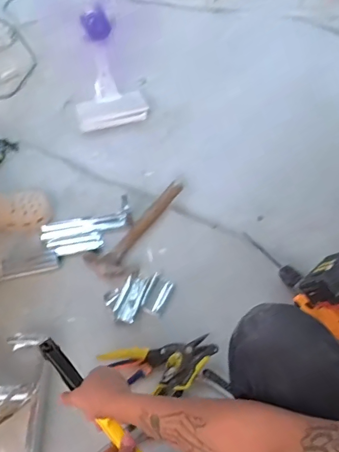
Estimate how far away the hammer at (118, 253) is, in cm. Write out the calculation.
Edge pixels: (86, 263), (183, 182)
True span across the view ≈ 31.4 cm
Span in pixels = √((183 - 86)² + (263 - 182)²) = 126 px
Focal length ≈ 410 px
Depth = focal length · true span / span in pixels = 410 · 31.4 / 126 = 102.2 cm
